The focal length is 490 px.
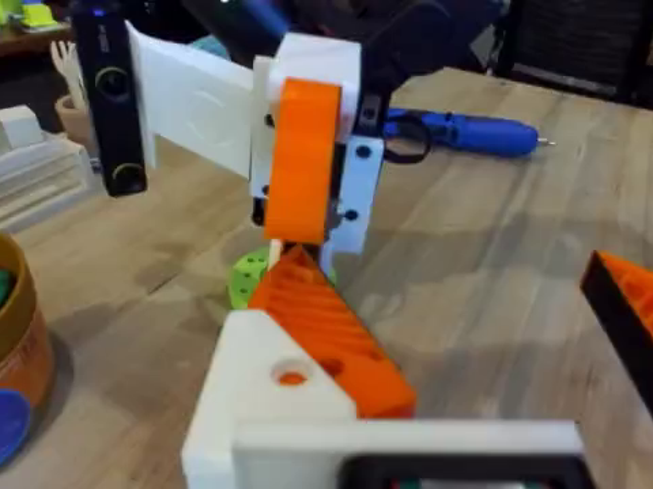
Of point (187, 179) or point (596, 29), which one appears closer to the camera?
point (187, 179)

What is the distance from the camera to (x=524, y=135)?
2.000 feet

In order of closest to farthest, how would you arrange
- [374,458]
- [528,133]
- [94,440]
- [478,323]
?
[374,458] < [94,440] < [478,323] < [528,133]

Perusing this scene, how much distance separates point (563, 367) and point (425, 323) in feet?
0.354

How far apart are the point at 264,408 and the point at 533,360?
0.324 metres

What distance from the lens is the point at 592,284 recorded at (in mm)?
156

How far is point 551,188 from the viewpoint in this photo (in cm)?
58.3

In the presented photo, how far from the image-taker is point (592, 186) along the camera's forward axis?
59.0 cm

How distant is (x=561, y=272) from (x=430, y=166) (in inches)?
8.73

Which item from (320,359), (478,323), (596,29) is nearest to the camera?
(320,359)

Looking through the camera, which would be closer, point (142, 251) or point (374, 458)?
point (374, 458)

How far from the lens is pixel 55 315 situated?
393 millimetres

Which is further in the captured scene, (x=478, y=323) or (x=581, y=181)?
(x=581, y=181)

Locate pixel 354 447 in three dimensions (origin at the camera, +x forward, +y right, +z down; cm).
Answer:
(8.5, 0.5, 3.5)

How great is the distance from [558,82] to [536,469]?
1895 millimetres

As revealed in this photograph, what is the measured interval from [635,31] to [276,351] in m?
1.814

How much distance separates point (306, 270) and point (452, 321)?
0.875 feet

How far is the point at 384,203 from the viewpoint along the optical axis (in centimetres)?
54.1

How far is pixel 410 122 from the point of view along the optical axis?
63.9 centimetres

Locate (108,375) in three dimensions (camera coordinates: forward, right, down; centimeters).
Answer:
(34.9, -15.0, 9.1)

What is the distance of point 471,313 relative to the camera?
0.408 metres

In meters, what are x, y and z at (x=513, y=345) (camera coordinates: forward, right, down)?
(0.380, 0.147, 0.079)

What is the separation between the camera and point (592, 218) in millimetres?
533
